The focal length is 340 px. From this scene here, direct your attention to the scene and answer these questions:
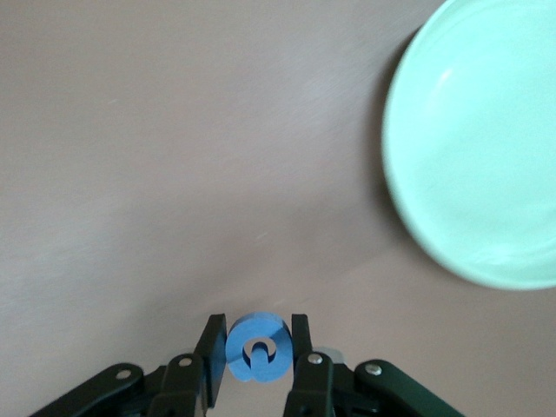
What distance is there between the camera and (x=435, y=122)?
22.2cm

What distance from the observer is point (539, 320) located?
0.25 metres

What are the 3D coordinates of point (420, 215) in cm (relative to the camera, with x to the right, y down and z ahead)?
(9.1, 0.3, 21.6)

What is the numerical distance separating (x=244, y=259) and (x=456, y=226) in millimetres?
146

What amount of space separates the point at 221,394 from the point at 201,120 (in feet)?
0.64

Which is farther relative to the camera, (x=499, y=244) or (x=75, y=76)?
(x=499, y=244)

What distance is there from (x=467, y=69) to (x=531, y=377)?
0.768 feet

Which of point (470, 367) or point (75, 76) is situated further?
point (470, 367)

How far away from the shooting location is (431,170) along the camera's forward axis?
225 mm

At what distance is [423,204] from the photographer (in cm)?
22.2

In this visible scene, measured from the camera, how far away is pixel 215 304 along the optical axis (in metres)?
0.23

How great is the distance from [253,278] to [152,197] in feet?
0.28

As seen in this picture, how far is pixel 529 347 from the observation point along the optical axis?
25.2 cm

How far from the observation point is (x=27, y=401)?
0.23m

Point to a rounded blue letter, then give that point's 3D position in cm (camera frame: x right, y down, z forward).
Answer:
(257, 349), at (-1.0, 6.2, 14.8)

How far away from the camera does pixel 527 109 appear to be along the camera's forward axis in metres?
0.23

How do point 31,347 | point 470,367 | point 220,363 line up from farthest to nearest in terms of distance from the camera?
point 470,367, point 31,347, point 220,363

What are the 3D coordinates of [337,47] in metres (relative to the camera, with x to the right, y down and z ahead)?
(0.037, -0.105, 0.216)
